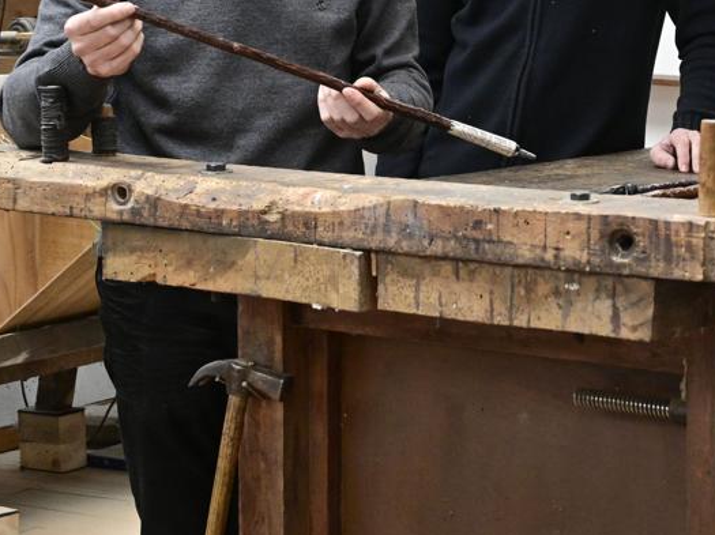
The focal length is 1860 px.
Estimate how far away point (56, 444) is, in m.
4.938
